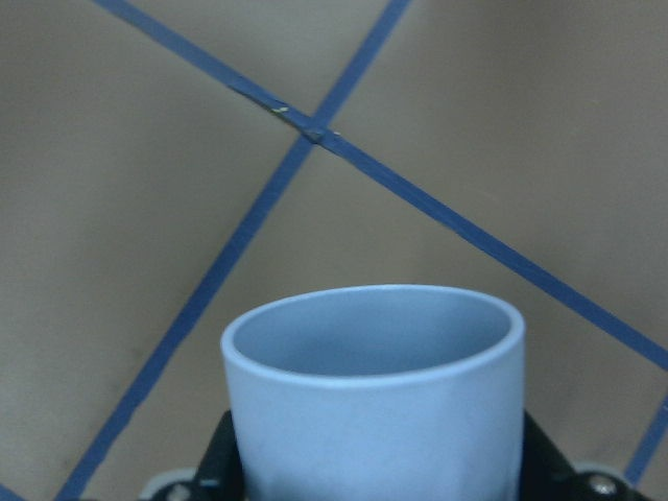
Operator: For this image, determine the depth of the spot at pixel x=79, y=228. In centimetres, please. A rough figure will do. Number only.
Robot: 25
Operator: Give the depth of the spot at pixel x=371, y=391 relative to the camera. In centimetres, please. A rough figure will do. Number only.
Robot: 12
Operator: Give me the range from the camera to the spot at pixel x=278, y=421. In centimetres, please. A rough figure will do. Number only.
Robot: 12
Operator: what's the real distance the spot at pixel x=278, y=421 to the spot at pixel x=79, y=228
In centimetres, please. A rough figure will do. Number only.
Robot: 18
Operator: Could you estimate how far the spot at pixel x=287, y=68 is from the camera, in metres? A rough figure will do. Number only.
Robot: 0.26
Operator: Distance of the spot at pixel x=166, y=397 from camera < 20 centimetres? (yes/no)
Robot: No.
